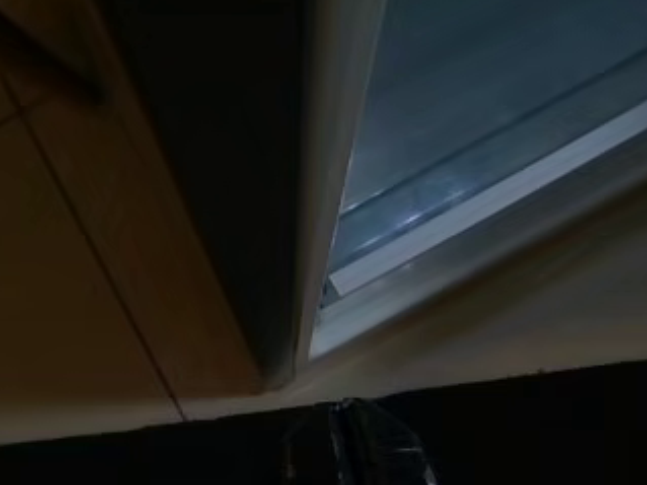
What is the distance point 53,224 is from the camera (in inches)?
28.35

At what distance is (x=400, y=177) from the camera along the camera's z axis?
42.1 cm

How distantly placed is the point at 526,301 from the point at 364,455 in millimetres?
633

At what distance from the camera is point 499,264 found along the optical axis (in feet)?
2.293

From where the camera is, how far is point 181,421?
2.200 ft

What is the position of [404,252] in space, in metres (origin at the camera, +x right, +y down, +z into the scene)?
(0.040, 0.006, 0.394)

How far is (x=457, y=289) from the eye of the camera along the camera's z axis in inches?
27.38

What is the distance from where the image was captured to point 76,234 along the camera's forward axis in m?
0.716

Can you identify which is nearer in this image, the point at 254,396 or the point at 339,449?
the point at 339,449

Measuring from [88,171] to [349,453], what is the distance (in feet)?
2.250

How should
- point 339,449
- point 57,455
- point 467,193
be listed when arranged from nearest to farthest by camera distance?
point 339,449, point 467,193, point 57,455

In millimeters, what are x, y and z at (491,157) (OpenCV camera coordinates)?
(85, -42, 419)

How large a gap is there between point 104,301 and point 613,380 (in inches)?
17.43

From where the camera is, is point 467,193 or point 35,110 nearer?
point 467,193

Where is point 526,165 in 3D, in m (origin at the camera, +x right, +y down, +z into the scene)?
(0.101, -0.038, 0.413)

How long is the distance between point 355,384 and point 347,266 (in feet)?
0.986

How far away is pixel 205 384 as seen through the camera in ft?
2.218

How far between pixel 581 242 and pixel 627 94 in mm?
303

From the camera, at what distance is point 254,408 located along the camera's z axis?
671 millimetres

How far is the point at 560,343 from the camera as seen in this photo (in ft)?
2.254

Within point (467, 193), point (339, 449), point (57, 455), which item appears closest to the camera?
point (339, 449)
